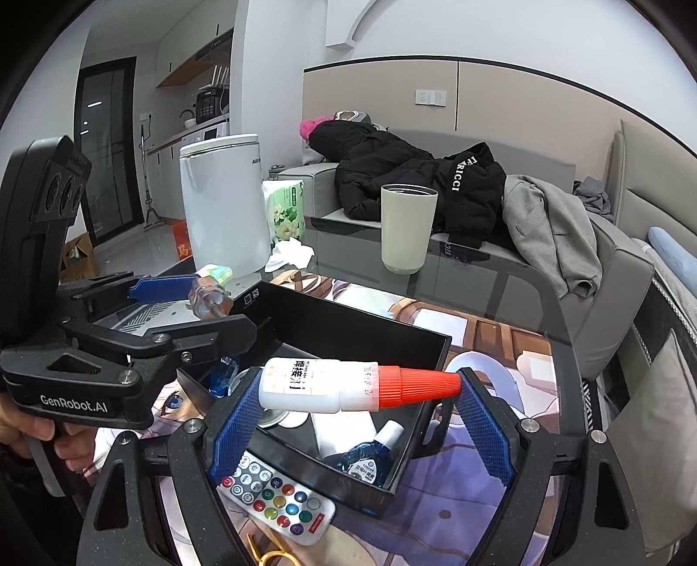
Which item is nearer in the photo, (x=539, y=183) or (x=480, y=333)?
(x=480, y=333)

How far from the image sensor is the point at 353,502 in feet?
0.404

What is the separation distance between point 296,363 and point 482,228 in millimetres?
733

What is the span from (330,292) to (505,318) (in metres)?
0.242

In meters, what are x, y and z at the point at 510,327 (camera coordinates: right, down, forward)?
(0.192, 0.033, 0.305)

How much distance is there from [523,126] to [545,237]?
31.32 inches

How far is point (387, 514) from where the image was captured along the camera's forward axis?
0.136m

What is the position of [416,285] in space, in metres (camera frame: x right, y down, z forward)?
(0.082, -0.024, 0.390)

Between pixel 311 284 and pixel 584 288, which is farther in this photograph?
pixel 584 288

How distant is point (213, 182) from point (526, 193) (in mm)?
805

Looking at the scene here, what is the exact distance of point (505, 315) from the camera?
331mm

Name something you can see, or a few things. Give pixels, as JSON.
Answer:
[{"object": "yellow clip", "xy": [268, 555]}]

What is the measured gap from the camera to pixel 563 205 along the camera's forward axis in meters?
0.614

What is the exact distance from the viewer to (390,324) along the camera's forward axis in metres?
0.197

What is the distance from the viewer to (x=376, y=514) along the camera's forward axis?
125 millimetres

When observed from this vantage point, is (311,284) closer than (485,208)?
Yes

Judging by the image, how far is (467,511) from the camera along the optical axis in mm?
133

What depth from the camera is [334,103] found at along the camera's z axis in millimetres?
1352
